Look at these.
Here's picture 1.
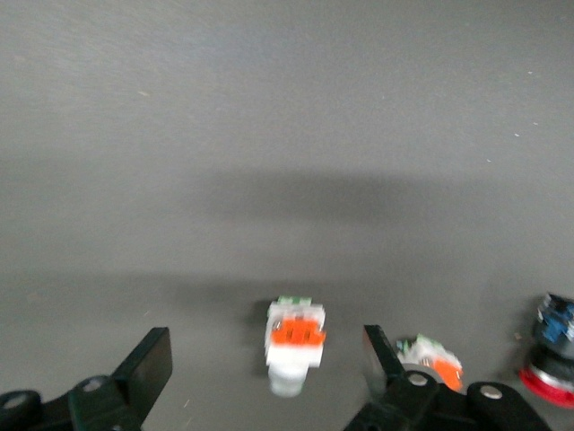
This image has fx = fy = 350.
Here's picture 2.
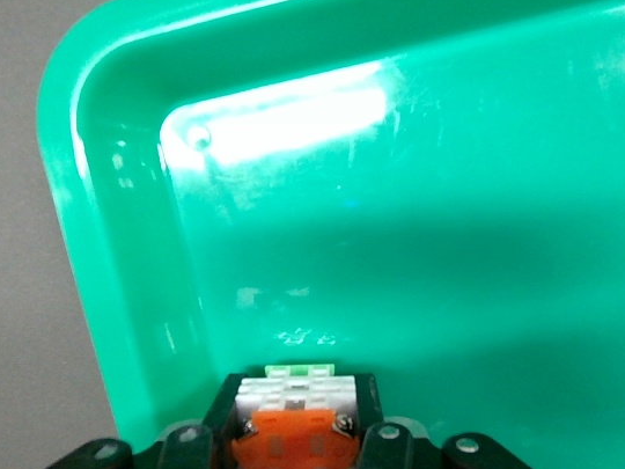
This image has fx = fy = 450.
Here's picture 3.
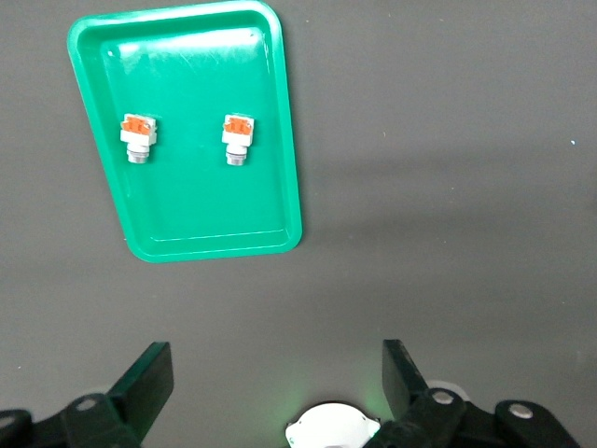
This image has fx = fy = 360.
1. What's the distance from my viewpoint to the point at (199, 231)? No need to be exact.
562 millimeters
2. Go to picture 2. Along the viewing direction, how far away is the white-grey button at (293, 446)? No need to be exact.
120 millimeters
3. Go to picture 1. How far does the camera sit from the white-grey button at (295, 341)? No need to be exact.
224 millimeters
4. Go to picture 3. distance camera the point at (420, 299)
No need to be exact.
603 millimeters
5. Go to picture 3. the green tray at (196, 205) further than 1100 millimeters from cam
No
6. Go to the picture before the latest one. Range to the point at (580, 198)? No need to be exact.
145 millimeters
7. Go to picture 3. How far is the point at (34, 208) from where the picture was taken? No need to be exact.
551 millimeters
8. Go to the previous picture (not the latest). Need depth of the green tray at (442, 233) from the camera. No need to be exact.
151 millimeters
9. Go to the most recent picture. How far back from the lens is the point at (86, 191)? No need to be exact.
540 millimeters
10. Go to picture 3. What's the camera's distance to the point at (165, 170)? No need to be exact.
526 millimeters
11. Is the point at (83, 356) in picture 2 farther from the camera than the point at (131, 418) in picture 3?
Yes
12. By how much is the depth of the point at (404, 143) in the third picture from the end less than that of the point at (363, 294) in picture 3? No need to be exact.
370 millimeters
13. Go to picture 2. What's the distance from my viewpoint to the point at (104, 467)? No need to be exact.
104 millimeters
